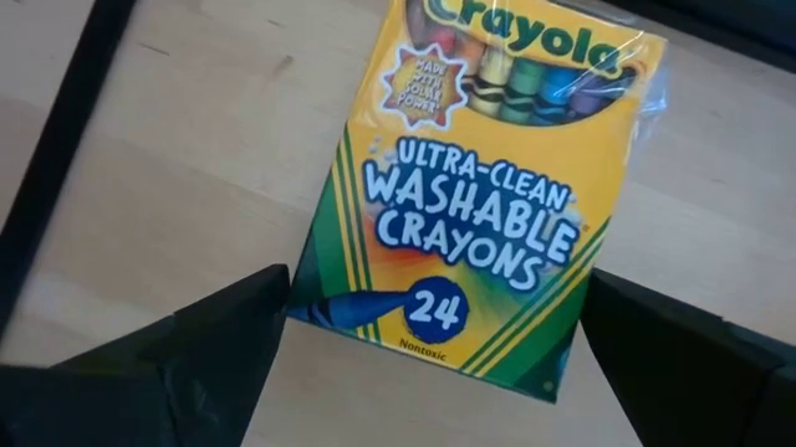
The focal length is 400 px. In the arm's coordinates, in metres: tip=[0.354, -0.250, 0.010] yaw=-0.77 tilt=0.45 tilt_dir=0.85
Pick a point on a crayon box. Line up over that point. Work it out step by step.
Crayon box: pixel (479, 200)
Spot straight below the gripper: (434, 291)
Offset right in the picture ≈ 0.010 m
Offset up in the picture ≈ 0.024 m
Picture right, in the arm's axes = (cos(yaw), sin(yaw)) = (cos(-0.77), sin(-0.77)) = (0.718, -0.696)
Picture up, in the arm's axes = (-sin(yaw), cos(yaw)) = (0.696, 0.718)
Move = offset right · picture right + offset up · picture up = 0.010 · (0.718, -0.696) + 0.024 · (0.696, 0.718) = (0.024, 0.010) m
New position = tip + move = (0.354, -0.250) + (0.024, 0.010) = (0.378, -0.240) m
Distance to move = √(0.024² + 0.010²) = 0.026 m
Already lined up (within 0.02 m)? 0.026 ≥ 0.02, so no
